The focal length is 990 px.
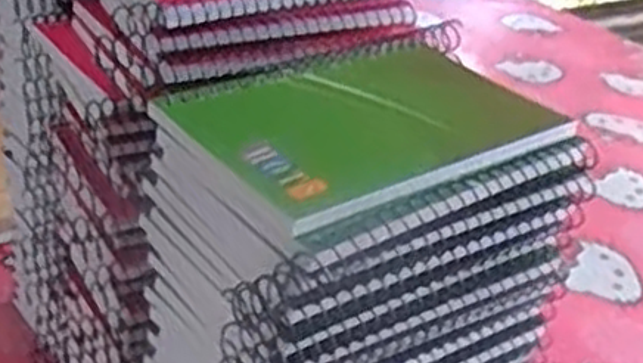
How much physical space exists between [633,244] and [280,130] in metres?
0.576

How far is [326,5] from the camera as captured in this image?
1.417 ft

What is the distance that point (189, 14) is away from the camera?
39.0 cm

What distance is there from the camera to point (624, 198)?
929 millimetres

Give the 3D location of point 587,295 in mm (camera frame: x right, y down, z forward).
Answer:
(201, 86, 784)

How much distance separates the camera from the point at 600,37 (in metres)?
1.286

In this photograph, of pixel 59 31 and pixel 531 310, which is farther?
pixel 59 31

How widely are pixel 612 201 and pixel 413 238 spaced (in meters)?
0.650

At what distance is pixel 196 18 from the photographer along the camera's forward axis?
392mm

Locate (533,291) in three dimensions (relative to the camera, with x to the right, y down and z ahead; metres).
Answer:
(0.079, 0.041, 0.383)

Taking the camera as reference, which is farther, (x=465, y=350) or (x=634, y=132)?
(x=634, y=132)

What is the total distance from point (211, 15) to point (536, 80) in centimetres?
80.9

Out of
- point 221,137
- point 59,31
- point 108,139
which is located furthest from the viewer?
point 59,31

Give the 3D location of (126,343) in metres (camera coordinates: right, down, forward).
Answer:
(-0.090, 0.074, 0.452)

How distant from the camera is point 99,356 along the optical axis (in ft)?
1.487

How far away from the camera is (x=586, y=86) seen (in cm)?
114.9

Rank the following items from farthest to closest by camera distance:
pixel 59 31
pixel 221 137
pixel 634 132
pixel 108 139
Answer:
pixel 634 132
pixel 59 31
pixel 108 139
pixel 221 137

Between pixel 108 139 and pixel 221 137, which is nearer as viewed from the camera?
pixel 221 137

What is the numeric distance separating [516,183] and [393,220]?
0.193 feet

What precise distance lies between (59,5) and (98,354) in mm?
166

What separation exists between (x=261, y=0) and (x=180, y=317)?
0.443ft

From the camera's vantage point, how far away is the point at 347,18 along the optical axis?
1.454 feet

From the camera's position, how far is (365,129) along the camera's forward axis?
38.2 centimetres
